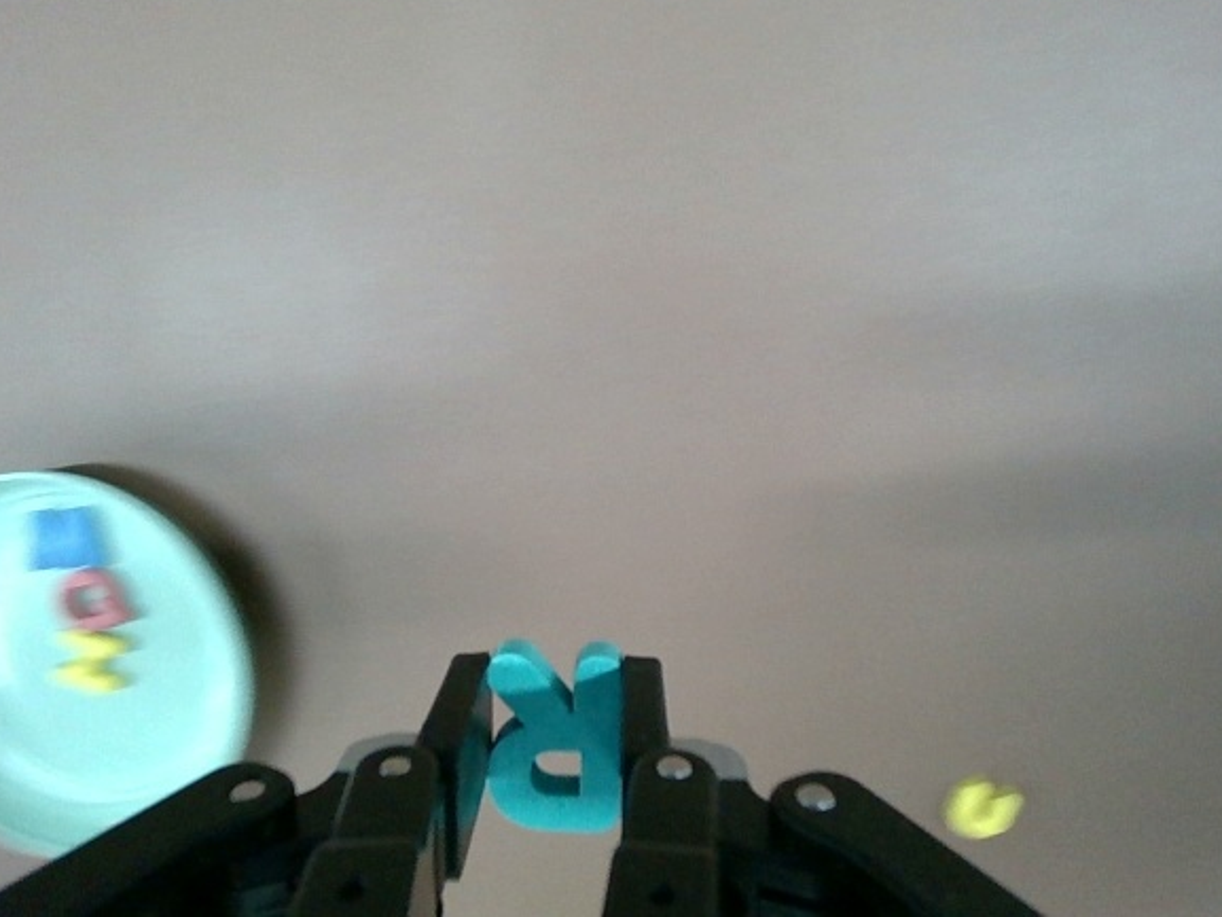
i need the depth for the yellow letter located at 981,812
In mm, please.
Approx. 380 millimeters

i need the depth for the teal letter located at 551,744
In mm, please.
Approx. 147 millimeters

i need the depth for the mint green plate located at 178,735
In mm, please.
Approx. 418 millimeters

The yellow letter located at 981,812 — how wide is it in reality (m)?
Approx. 0.035 meters

